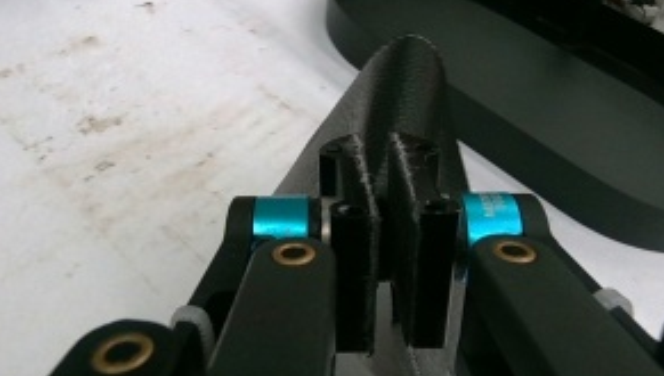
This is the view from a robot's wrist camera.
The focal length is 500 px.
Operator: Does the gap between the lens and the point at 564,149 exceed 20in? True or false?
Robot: False
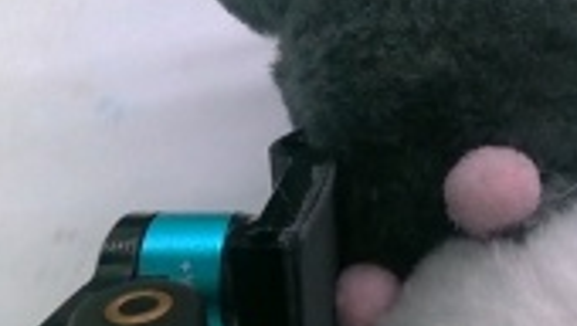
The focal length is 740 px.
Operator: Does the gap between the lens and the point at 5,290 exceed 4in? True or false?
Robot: True
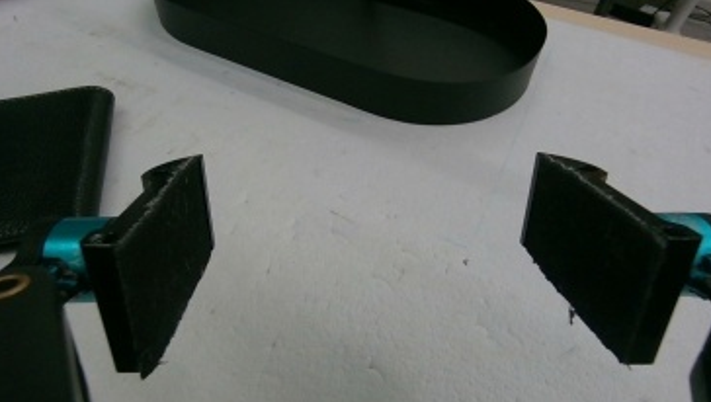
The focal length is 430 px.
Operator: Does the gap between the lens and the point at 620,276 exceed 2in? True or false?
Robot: True
